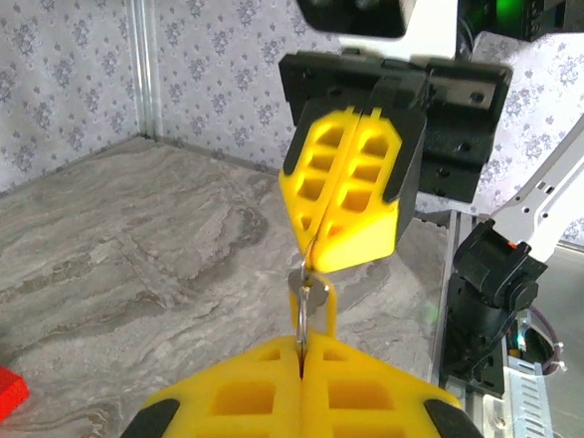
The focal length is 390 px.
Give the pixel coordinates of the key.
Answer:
(311, 286)

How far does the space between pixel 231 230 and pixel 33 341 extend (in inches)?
12.03

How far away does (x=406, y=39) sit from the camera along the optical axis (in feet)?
0.560

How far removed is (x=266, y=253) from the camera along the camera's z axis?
23.77 inches

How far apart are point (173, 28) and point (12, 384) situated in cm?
73.4

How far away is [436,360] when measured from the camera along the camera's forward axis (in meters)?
0.469

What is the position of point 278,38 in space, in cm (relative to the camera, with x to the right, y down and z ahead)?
(-2.7, -35.4, 75.7)

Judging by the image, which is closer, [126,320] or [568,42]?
[126,320]

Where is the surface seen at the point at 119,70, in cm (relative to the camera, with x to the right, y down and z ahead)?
(-37.7, -32.6, 84.6)

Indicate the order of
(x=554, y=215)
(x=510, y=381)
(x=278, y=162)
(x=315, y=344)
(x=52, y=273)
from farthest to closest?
(x=278, y=162) → (x=52, y=273) → (x=510, y=381) → (x=554, y=215) → (x=315, y=344)

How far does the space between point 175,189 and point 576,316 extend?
0.681m

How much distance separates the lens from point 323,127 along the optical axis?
0.532 ft

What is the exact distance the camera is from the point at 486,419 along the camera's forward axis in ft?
1.350

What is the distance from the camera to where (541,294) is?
59.2cm

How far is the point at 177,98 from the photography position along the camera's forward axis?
914mm

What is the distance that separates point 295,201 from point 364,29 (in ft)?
0.220

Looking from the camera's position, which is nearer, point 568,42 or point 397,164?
point 397,164

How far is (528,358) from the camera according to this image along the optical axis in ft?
1.607
